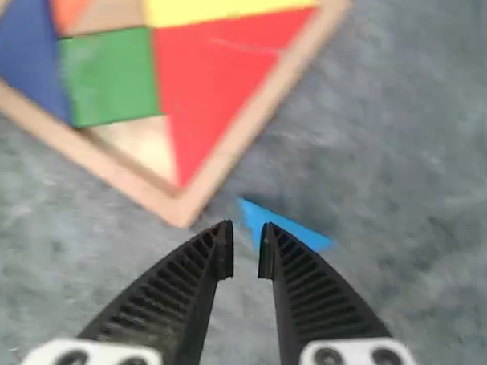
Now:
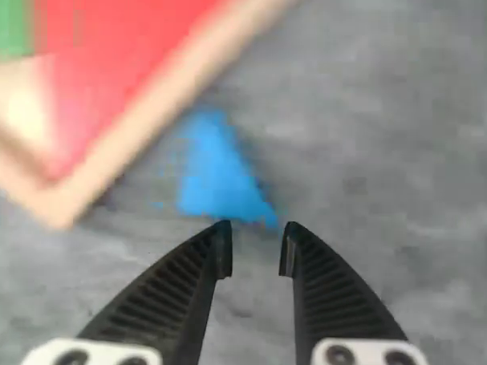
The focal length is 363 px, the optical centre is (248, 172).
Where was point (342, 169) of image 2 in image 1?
[377, 163]
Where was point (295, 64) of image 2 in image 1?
[331, 92]
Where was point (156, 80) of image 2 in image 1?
[241, 113]
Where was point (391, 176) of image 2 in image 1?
[415, 164]
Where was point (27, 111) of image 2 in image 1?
[151, 148]
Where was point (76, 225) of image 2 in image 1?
[185, 228]
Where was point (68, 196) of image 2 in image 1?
[185, 202]
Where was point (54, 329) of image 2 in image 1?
hidden
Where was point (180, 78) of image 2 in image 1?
[257, 109]
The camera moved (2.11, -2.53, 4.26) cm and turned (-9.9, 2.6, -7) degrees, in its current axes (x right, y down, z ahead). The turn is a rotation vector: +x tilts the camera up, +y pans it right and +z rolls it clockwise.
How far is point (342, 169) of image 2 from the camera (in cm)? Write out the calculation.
Same point in image 1: (377, 163)
Lens distortion: small
Corrected for the turn = (377, 163) rotated by (9.9, -2.6, 7) degrees = (365, 115)
Shift in y = 115 − 169 = -54 px
Pixels from centre = 115 − 172 = -57 px
Depth = (focal length × move down − pixels from centre × move ahead) ÷ shift = (363 × (-2.53) − (-57) × 4.26) ÷ (-54) = (-918.39 − (-242.82)) ÷ (-54) = -675.57 ÷ (-54) = 12.5 cm
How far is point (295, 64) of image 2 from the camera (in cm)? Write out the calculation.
Same point in image 1: (331, 92)
Lens distortion: small
Corrected for the turn = (331, 92) rotated by (9.9, -2.6, 7) degrees = (331, 35)
Shift in x = 331 − 295 = 36 px
Pixels from centre = 331 − 248 = 83 px
Depth = (focal length × move right − pixels from centre × move ahead) ÷ shift = (363 × 2.11 − 83 × 4.26) ÷ 36 = (765.93 − 353.58) ÷ 36 = 412.35 ÷ 36 = 11.5 cm
